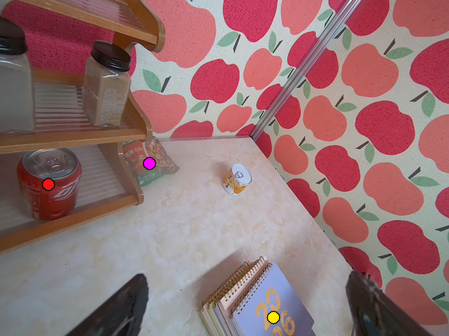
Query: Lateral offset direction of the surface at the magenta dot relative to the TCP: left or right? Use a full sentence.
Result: To line up with the surface at the magenta dot, the gripper must shift left.
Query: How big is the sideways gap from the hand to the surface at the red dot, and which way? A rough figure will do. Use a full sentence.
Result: Seen from the wrist camera, the surface at the red dot is offset from the fingertips by 255 mm left.
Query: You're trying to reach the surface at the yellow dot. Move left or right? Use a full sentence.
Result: Horizontally, the surface at the yellow dot is offset from the gripper to the right.
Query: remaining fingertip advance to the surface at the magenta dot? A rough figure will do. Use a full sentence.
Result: Only counting the approach direction, the surface at the magenta dot is forward of the fingertip plane by 364 mm.
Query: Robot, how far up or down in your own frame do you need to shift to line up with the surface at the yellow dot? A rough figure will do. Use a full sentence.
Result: On the wrist cam picture, the surface at the yellow dot is away from where the fingers aim, vertically, by 302 mm down.
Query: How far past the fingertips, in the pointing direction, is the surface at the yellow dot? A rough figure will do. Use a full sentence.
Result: The gripper's remaining advance to be level with the surface at the yellow dot is 146 mm.
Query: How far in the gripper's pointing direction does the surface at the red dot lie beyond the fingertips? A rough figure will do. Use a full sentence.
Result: The approach depth from the fingertips to the surface at the red dot is about 158 mm.
